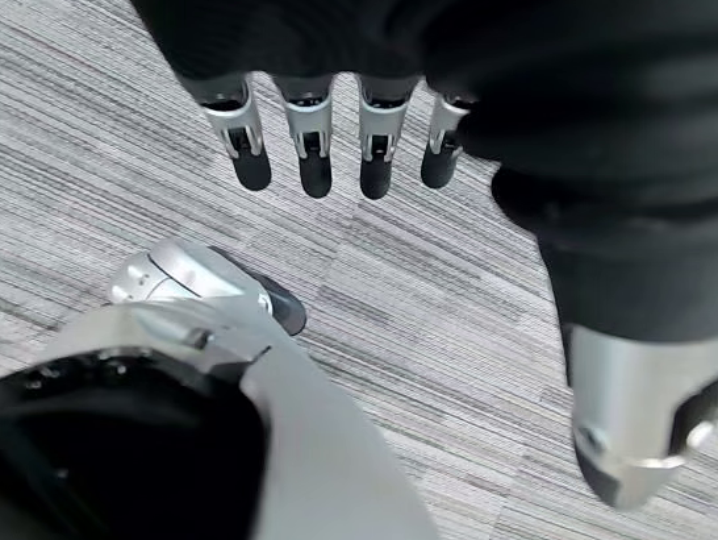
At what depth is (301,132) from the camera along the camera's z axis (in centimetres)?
17.2

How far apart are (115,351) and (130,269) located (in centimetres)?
22.0

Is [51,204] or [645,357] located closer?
[645,357]

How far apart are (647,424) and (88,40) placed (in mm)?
662

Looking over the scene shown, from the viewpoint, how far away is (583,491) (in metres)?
0.716

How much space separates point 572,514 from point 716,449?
317 mm

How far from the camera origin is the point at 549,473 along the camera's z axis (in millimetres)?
700

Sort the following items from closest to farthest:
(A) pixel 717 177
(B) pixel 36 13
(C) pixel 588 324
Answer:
1. (A) pixel 717 177
2. (C) pixel 588 324
3. (B) pixel 36 13

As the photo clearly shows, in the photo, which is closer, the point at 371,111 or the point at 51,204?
the point at 371,111

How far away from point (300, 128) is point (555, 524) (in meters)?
0.829

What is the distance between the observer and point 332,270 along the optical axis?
60.1cm

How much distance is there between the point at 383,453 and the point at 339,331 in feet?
1.642

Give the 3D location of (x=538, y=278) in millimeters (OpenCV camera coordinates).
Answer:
(293, 14, 664)

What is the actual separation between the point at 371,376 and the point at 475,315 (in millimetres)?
194

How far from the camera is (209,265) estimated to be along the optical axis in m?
0.329

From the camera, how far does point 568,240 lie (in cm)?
5.6

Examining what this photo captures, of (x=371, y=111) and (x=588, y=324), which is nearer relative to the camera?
(x=588, y=324)

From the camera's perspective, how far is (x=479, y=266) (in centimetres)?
65.7

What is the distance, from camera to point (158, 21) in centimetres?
7.6

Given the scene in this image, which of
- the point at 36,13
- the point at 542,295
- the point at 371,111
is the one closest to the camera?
the point at 371,111

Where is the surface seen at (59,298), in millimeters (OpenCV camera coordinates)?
(-387, 37, 548)

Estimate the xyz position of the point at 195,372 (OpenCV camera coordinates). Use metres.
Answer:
(-0.045, 0.028, 0.115)

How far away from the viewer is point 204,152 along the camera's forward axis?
0.553 m
